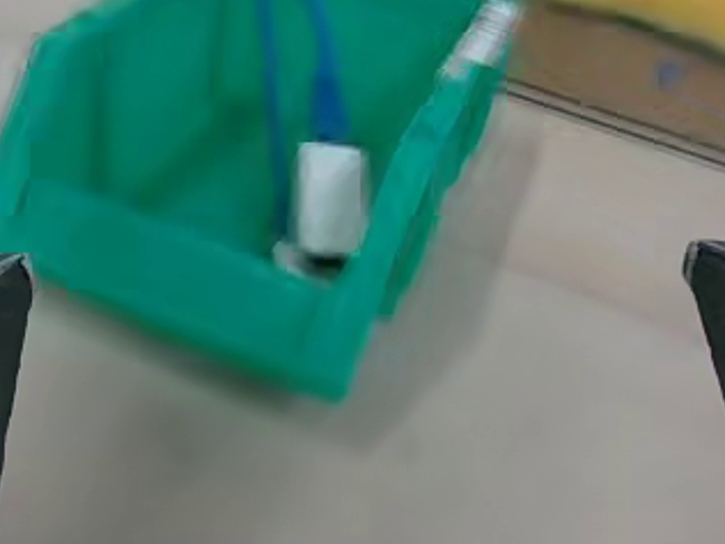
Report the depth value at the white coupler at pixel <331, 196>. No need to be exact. It's about 0.27m away.
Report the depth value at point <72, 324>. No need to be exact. It's about 0.26m away.
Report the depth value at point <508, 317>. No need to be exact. It's about 0.30m away.
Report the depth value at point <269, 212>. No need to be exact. It's about 0.32m away.
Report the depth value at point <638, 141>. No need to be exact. It's about 0.43m away.
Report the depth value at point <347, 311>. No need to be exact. It's about 0.23m away.
